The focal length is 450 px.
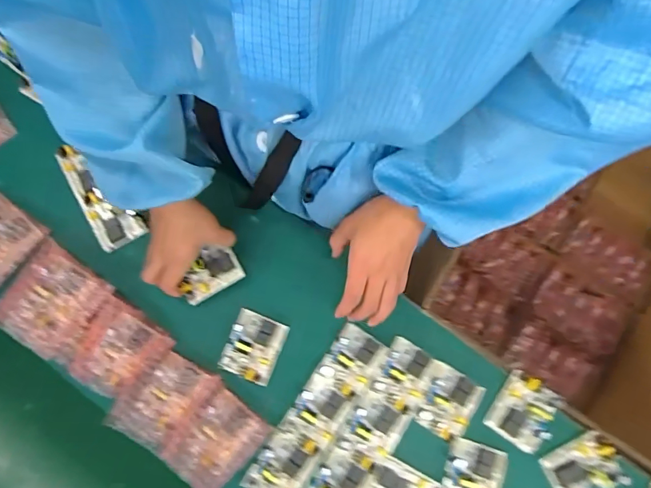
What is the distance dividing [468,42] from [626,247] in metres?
0.82

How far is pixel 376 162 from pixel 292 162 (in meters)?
0.09

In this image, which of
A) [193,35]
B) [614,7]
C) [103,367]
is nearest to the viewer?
[614,7]

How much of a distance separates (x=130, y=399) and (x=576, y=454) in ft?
1.85

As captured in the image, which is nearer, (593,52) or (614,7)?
(614,7)

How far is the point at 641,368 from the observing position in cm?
78.4

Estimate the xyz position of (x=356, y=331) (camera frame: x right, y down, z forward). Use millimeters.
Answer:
(40, 115, 600)

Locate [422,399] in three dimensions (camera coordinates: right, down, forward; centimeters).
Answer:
(12.2, 20.0, 59.6)

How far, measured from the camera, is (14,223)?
1.985ft

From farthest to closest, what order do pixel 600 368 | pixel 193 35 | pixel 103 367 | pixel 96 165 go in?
pixel 600 368 → pixel 103 367 → pixel 96 165 → pixel 193 35

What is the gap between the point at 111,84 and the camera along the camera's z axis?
42.7 centimetres

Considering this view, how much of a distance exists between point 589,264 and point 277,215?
0.62m

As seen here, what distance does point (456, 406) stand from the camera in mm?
593

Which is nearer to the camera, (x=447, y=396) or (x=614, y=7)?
(x=614, y=7)

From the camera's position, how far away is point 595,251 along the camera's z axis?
2.991 ft

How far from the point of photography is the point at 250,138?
453 millimetres

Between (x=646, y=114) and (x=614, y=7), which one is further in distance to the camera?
(x=646, y=114)

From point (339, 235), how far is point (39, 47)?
357mm

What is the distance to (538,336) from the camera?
0.85 meters

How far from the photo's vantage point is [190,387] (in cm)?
55.8

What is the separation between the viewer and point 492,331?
0.86 metres

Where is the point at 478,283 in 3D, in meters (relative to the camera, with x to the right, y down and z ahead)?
(0.274, 0.072, 0.851)

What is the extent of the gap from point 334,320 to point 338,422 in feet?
0.45
